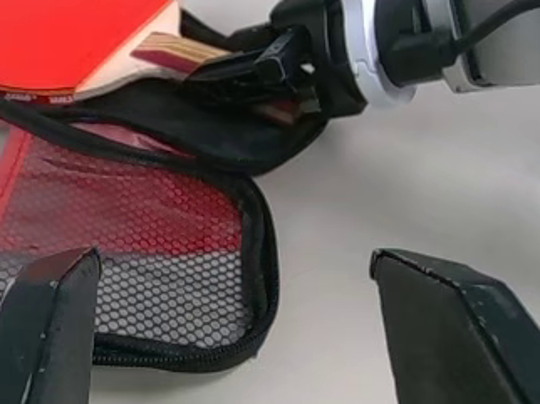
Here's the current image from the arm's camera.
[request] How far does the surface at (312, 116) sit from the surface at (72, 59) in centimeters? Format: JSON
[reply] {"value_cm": 12.7}
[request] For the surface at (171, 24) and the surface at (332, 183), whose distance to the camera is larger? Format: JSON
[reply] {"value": "surface at (171, 24)"}
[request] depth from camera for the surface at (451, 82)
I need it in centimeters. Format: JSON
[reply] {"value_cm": 28.4}
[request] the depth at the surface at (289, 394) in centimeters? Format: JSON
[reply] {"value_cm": 22.8}
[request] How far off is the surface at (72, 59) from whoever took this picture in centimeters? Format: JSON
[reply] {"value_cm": 33.7}
